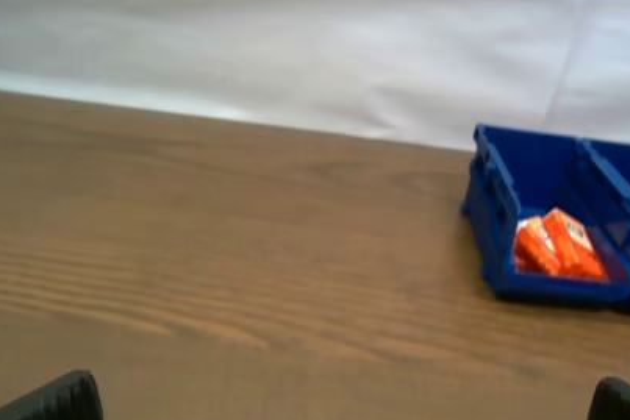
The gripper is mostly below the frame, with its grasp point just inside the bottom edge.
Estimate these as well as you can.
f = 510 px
### How far ahead along the tool axis is the orange pack at pixel 580,259 from the TCP? (Unit: centimetres) Leave out the unit.
26.1

### Left or right of the claw is the orange pack at pixel 580,259?
right

